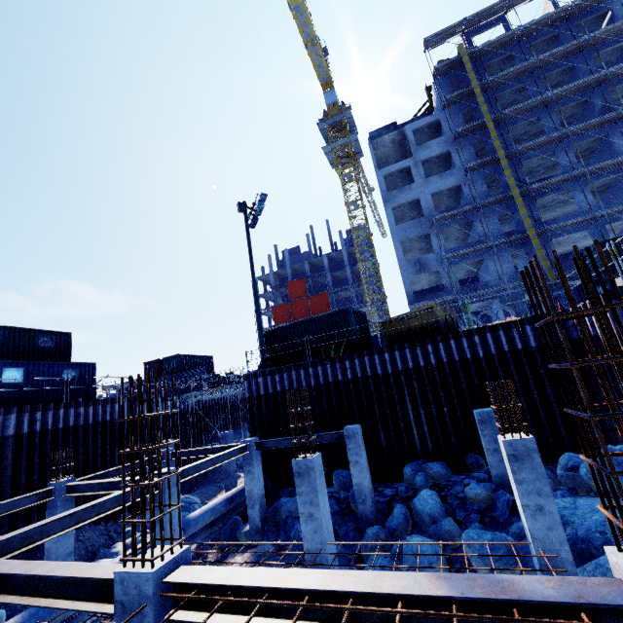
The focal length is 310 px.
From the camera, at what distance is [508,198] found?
28.3 meters

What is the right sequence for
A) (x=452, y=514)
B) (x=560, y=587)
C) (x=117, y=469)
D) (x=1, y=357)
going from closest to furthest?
(x=560, y=587), (x=452, y=514), (x=117, y=469), (x=1, y=357)

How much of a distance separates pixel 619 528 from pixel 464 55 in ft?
133

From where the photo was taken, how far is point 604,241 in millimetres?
21547

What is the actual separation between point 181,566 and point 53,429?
16569 mm

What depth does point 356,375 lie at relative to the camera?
50.9 ft

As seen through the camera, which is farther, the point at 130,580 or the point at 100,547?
the point at 100,547

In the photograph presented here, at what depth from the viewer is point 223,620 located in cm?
328

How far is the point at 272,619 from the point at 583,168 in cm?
3525

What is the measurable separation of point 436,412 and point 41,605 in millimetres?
13408

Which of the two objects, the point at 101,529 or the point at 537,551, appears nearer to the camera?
the point at 537,551

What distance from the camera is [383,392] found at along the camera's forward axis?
14.8 metres

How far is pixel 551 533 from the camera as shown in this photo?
6105 millimetres

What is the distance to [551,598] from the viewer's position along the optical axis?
2375mm

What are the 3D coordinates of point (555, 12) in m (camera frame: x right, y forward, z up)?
(22.43, 28.66, 27.54)

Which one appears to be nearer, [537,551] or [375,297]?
[537,551]

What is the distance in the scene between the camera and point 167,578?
3.60 meters

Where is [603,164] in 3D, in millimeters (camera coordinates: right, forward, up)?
(23735, 25359, 12006)

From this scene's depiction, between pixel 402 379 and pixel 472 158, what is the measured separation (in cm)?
2705

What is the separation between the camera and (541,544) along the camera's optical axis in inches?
241

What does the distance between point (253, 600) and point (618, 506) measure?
3.32m

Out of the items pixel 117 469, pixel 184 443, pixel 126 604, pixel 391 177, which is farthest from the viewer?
pixel 391 177

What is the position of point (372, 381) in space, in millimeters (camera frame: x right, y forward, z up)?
(2954, 15125, -3379)
